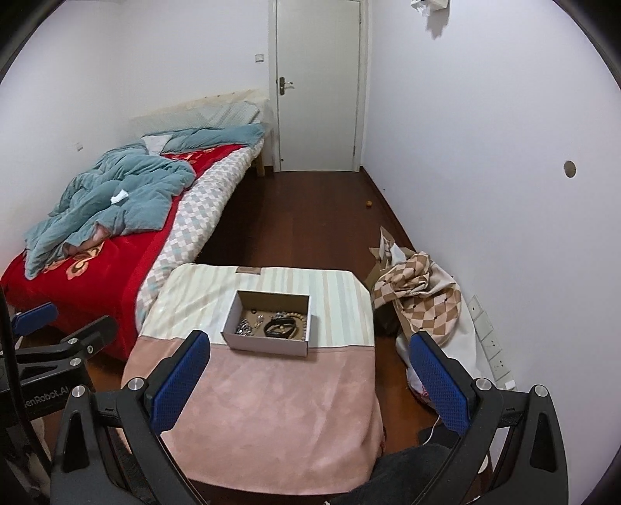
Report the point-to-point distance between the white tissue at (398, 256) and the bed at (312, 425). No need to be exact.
0.90 m.
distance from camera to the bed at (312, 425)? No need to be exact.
0.38 m.
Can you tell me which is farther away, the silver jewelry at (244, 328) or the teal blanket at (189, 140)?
The teal blanket.
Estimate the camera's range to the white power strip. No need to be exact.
0.67 m.
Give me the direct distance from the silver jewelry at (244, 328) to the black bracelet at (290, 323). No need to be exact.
0.11 m.
